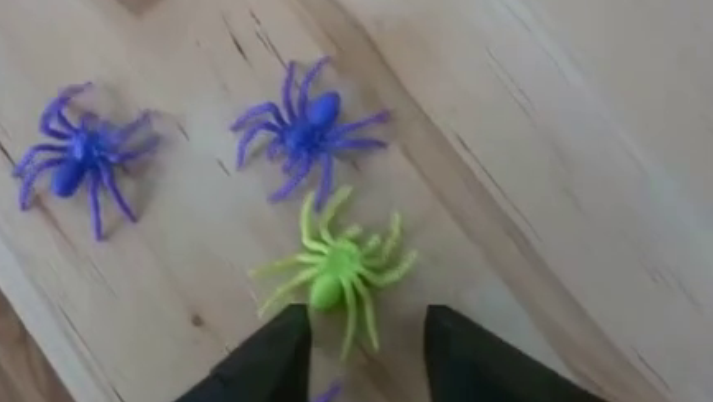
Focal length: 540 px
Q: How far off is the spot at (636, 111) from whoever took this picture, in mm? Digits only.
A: 125
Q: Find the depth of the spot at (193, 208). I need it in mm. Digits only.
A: 115
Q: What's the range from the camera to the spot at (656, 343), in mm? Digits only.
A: 115
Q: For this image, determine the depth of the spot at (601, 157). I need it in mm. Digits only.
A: 122
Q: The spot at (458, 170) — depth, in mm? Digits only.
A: 120
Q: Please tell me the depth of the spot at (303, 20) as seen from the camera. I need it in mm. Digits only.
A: 125
